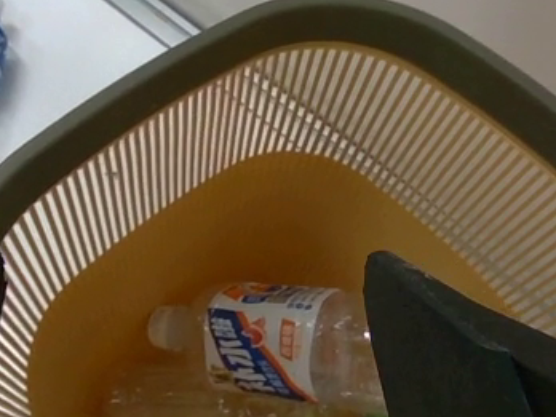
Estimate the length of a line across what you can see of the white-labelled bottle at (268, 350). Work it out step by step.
Real span ≈ 6.4 cm
Edges: (261, 393), (280, 286)
Span in the image = sqrt((280 - 261)^2 + (393 - 286)^2) = 109 px
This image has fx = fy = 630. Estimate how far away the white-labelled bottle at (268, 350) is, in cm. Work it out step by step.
Distance from the camera = focal length * real span / span in the image = 630 * 6.4 / 109 = 37.0 cm
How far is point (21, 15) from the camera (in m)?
0.665
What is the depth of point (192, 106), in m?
0.278
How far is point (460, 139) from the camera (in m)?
0.298
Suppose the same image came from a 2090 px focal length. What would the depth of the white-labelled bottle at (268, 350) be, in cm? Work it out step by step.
Distance from the camera = focal length * real span / span in the image = 2090 * 6.4 / 109 = 122.7 cm
